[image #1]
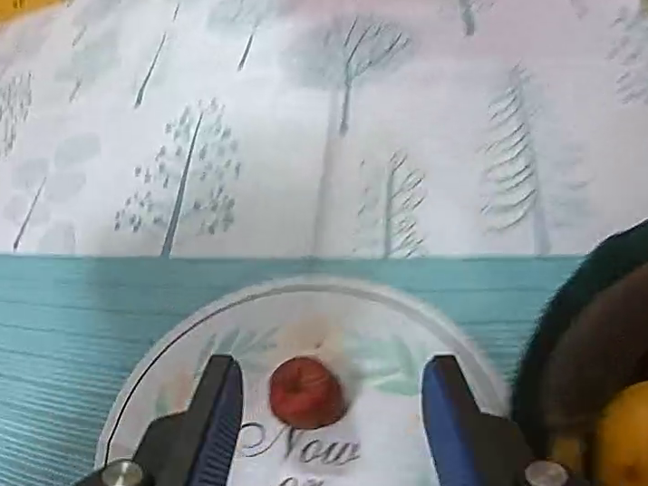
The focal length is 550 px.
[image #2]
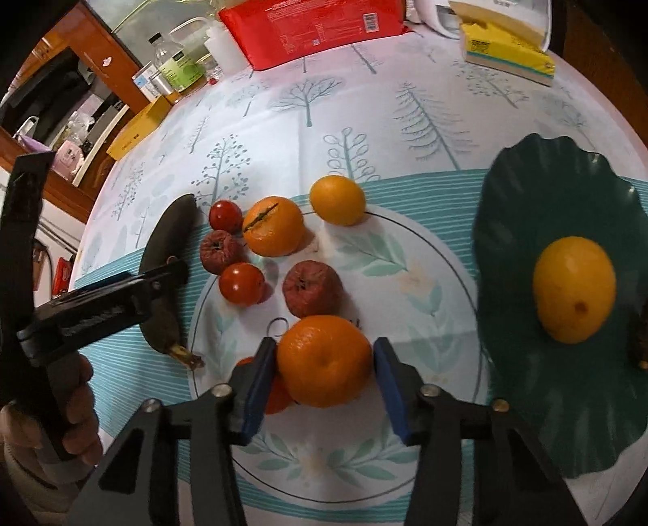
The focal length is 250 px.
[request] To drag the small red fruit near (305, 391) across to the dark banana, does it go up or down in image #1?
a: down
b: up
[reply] b
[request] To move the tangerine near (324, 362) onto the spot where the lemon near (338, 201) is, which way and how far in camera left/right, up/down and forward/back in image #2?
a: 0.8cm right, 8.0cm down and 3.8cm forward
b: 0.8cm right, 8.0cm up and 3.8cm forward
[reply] b
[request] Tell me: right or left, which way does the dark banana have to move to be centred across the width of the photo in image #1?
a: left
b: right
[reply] a
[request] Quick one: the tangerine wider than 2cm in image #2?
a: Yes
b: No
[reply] a
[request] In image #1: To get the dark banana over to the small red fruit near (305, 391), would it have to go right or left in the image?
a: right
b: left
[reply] b
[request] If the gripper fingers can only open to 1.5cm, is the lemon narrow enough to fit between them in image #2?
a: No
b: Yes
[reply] a
